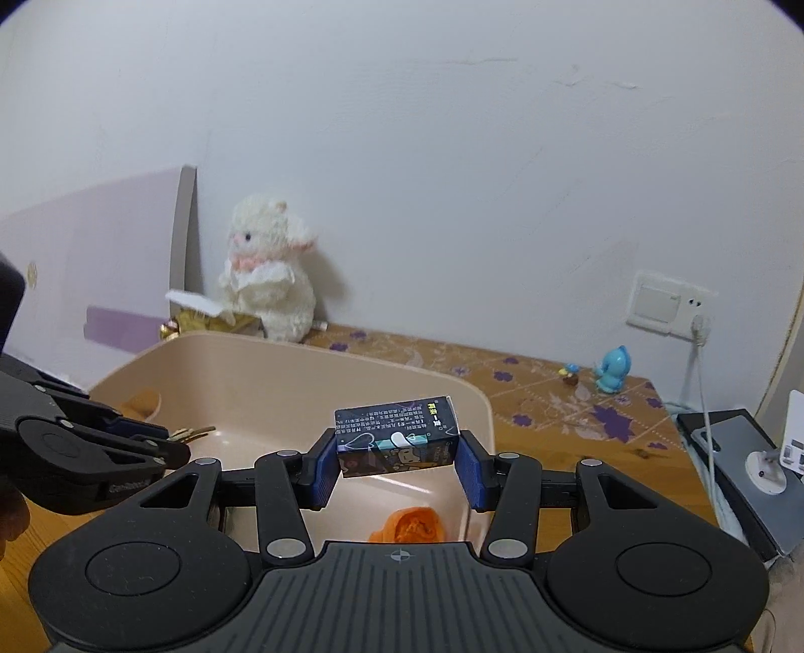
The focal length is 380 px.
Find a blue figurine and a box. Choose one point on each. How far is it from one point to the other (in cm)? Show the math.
Blue figurine: pixel (612, 370), depth ≈ 48.4 cm
Box: pixel (383, 438), depth ≈ 13.0 cm
Gap across the image ≈ 31.4 cm
Depth gap = 48.4 - 13.0 = 35.4 cm
Straight-line distance = √(gap across the image² + depth gap²) = √(31.4² + 35.4²) = 47.3 cm
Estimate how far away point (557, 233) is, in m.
0.498
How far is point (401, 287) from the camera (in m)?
0.594
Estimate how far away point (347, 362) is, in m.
0.302
